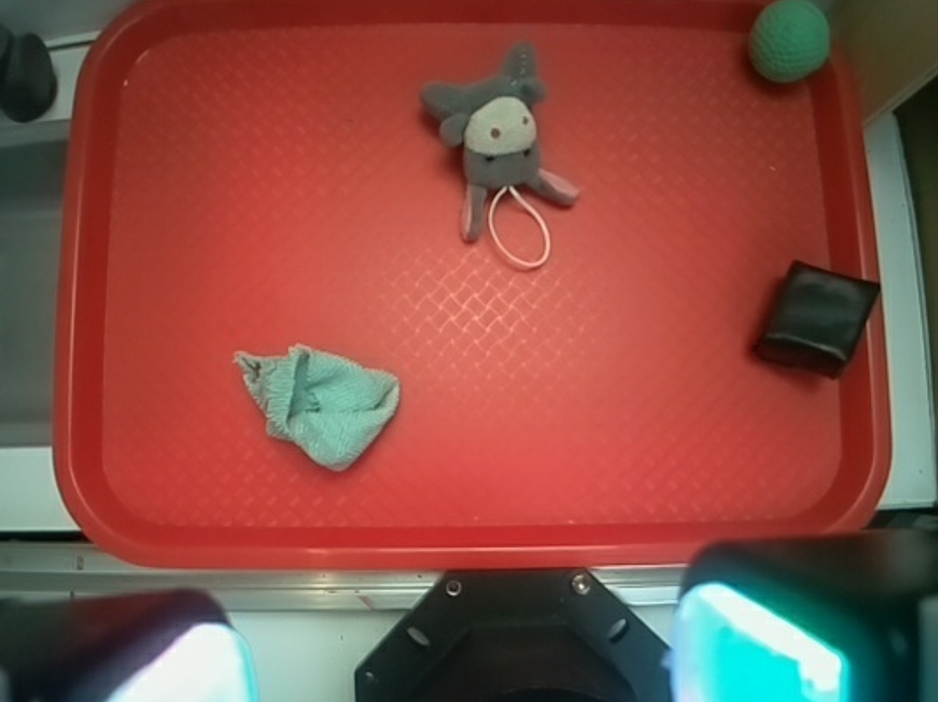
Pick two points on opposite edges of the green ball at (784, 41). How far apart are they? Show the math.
True size ≈ 4.0 cm
Edge pixels: (749, 41), (829, 41)
Size in the image = 829 - 749 = 80 px
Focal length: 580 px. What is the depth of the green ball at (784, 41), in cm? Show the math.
Depth = focal length * true size / size in the image = 580 * 4.0 / 80 = 29.0 cm
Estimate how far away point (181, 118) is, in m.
0.303
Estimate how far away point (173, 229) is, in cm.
29.9
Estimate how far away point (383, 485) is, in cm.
29.1
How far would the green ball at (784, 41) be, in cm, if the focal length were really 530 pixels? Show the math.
Depth = focal length * true size / size in the image = 530 * 4.0 / 80 = 26.5 cm
